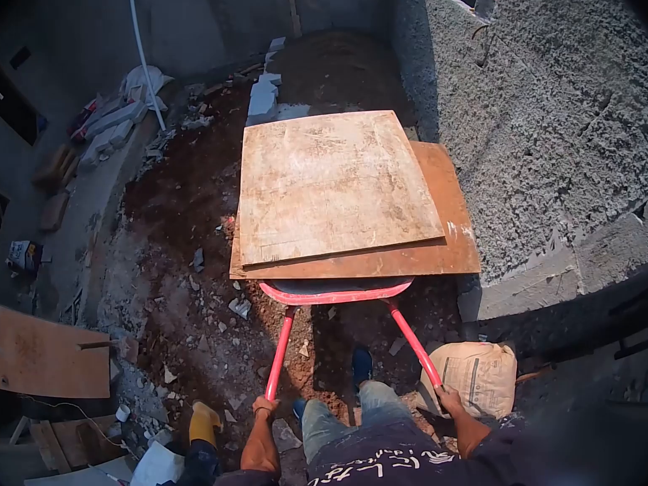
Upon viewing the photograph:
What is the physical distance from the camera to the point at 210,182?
186.8 centimetres

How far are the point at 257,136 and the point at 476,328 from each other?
1.532 metres

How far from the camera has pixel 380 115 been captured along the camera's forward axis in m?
1.228

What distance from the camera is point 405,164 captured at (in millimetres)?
1090

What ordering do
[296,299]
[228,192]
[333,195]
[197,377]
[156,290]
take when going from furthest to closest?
1. [228,192]
2. [156,290]
3. [197,377]
4. [333,195]
5. [296,299]

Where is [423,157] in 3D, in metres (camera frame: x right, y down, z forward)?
(0.478, -0.415, 1.132)

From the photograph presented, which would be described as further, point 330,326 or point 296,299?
point 330,326

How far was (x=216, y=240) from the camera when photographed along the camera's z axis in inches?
61.85

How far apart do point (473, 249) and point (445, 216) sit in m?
0.187

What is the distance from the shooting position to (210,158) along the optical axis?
6.453ft

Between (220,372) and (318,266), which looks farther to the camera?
(220,372)

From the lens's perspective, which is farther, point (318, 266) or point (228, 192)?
point (228, 192)

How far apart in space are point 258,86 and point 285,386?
2304 millimetres

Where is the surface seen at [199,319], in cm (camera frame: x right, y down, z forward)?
(-79.3, 48.0, 145.3)

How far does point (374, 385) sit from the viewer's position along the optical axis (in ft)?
2.726

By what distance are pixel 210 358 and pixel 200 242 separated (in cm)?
75.7

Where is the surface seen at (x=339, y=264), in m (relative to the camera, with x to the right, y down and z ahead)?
(0.058, 0.080, 0.945)

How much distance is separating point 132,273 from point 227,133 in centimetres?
144.2

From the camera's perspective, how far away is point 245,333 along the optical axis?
4.504ft

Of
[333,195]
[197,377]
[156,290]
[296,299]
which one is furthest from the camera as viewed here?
[156,290]

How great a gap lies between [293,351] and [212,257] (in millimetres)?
756

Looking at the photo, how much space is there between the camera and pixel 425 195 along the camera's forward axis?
3.322 feet

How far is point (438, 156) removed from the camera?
1.137 meters
